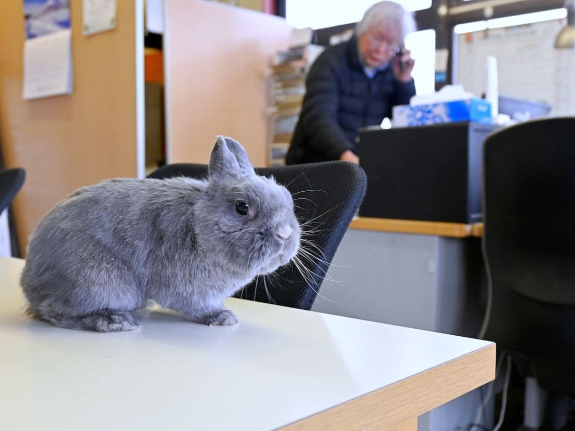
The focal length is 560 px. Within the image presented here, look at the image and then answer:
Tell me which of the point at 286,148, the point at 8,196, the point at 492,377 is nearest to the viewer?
the point at 492,377

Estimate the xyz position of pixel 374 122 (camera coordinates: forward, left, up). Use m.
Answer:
(2.52, -0.39, 0.42)

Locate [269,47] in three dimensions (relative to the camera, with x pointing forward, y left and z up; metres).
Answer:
(2.97, 0.10, 0.90)

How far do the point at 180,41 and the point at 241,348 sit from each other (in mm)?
2210

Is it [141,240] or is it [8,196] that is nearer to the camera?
[141,240]

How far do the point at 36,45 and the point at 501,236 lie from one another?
224 cm

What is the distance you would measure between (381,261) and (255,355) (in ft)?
4.26

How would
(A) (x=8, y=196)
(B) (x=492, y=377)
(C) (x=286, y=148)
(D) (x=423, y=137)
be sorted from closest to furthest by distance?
(B) (x=492, y=377), (A) (x=8, y=196), (D) (x=423, y=137), (C) (x=286, y=148)

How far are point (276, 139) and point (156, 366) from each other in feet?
8.38

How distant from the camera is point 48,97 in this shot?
8.51 feet

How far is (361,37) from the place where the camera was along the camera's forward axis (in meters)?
2.37

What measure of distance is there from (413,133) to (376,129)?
131 mm

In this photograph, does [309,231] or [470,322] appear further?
[470,322]

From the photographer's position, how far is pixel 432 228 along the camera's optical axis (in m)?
1.64

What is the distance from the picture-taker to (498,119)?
1.83 metres

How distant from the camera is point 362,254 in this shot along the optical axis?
183 centimetres

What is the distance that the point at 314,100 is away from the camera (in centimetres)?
232

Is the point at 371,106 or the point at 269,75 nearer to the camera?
the point at 371,106

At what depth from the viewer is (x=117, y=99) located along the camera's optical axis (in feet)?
7.49

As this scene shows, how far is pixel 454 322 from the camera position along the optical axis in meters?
1.72

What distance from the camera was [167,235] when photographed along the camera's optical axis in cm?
61

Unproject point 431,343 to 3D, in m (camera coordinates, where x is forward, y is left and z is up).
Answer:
(0.56, -0.14, -0.13)

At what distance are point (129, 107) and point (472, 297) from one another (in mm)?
1481
